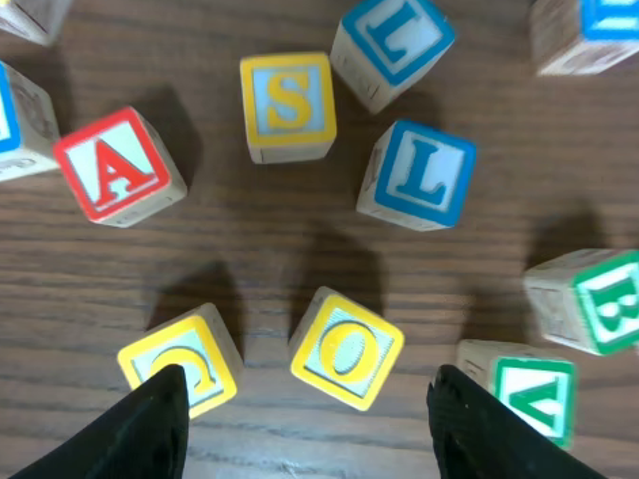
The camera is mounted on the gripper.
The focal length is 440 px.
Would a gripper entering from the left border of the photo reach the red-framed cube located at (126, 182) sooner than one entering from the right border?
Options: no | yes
yes
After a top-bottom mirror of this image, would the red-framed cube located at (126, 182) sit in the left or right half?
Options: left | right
left
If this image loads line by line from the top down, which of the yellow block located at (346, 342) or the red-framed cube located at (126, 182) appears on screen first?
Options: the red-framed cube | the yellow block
the red-framed cube
